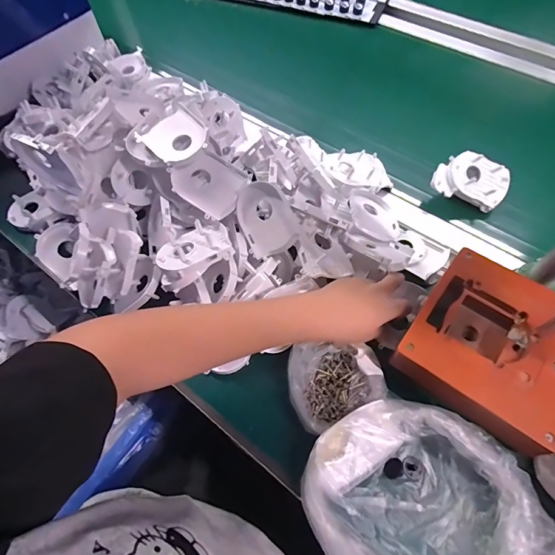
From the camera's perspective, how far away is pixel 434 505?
0.347 metres

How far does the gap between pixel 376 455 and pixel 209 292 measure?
23.3 centimetres

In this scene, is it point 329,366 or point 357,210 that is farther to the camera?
point 357,210

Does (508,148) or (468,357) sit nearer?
(468,357)

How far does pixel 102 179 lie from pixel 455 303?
17.54 inches

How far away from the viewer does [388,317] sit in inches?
14.66

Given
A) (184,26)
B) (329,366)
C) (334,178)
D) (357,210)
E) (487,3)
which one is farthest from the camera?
(184,26)

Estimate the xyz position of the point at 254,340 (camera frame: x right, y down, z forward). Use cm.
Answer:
(-2.1, 5.9, 34.3)

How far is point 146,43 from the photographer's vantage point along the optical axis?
51.25 inches

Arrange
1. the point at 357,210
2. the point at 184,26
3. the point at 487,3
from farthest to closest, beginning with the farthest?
the point at 184,26 → the point at 487,3 → the point at 357,210

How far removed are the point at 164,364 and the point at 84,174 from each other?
10.45 inches

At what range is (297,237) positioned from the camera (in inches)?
16.23

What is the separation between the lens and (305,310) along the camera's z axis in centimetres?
35.1

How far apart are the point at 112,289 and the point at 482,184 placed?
0.507 metres

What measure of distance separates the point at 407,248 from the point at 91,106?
427 mm

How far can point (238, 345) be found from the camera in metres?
0.339

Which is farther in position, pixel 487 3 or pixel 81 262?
pixel 487 3

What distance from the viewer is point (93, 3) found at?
1.098 meters

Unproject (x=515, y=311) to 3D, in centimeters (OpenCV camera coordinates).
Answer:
(24.1, 3.4, 37.2)

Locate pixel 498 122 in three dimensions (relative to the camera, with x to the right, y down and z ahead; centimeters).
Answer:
(71.0, -49.7, 118.5)

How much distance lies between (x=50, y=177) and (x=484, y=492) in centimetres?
58.6

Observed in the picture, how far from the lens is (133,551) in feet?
0.782

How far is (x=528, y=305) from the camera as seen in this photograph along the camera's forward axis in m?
0.367
